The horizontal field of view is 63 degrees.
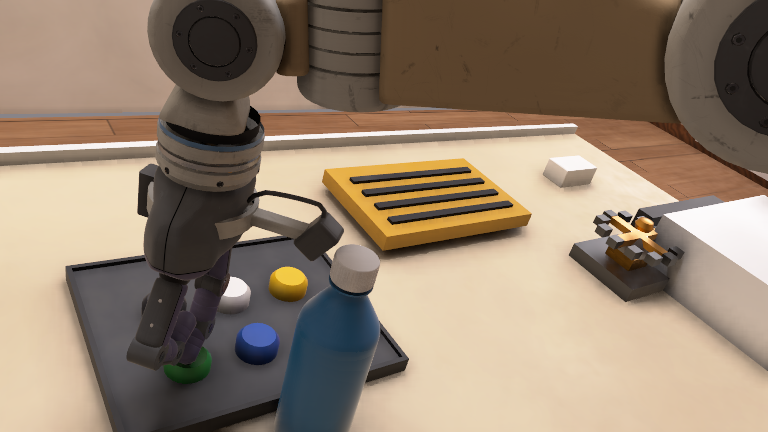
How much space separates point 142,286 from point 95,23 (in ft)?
6.926

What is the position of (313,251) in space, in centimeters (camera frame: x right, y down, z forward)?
(-4.3, 2.1, 37.7)

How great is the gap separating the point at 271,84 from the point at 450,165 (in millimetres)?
2153

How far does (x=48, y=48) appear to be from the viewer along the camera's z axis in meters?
2.255

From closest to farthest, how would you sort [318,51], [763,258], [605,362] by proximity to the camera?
[318,51]
[605,362]
[763,258]

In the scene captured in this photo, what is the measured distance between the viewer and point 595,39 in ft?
0.843

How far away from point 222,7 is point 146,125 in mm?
2383

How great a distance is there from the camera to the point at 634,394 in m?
0.575

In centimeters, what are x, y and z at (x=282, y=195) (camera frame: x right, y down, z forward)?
(-6.0, -1.2, 37.1)

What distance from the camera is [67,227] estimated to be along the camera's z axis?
57.9cm

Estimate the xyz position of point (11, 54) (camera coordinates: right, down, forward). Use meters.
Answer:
(-1.317, -0.571, 2.203)

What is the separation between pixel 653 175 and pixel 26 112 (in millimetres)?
3009

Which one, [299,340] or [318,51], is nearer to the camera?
[318,51]

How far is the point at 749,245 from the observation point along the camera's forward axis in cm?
72.0

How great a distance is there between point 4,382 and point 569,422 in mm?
432

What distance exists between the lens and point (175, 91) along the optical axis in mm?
326

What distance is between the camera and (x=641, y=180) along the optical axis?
40.55 inches

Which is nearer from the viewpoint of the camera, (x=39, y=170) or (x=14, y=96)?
(x=39, y=170)

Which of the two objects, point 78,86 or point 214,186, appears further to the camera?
point 78,86

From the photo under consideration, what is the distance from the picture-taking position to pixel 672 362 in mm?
630

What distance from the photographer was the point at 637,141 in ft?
12.538

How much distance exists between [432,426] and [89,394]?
0.252 m

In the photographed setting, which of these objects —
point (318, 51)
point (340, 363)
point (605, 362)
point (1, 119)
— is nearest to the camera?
point (318, 51)
